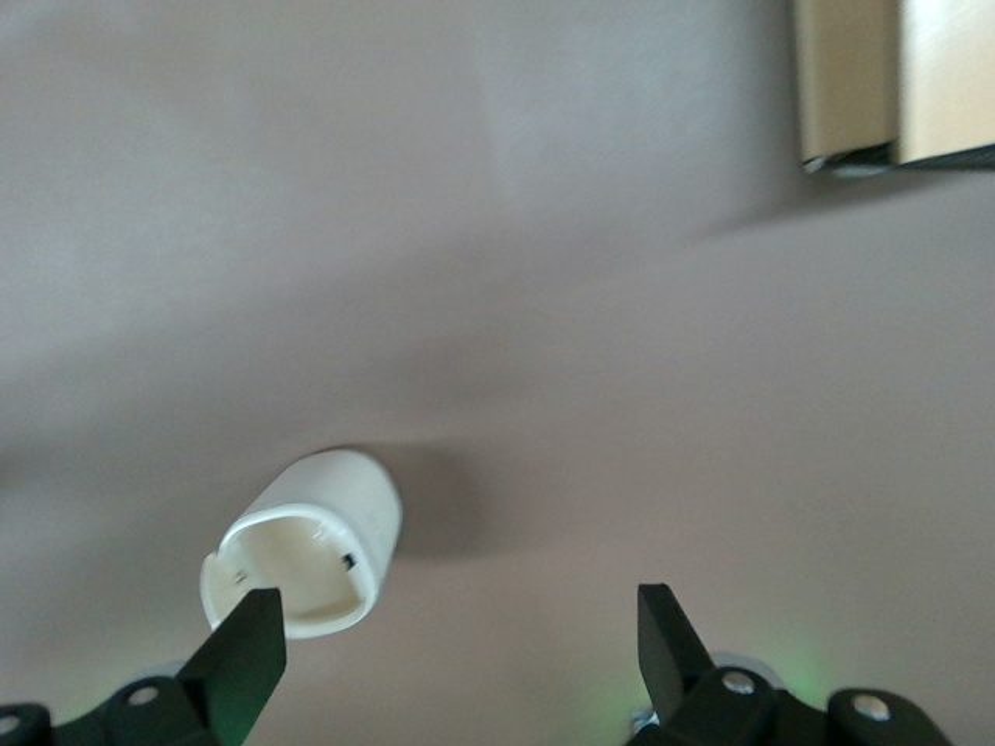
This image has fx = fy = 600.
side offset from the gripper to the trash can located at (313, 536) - 16.8 cm left
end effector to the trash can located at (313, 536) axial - 37.7 cm
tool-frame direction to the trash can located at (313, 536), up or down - down
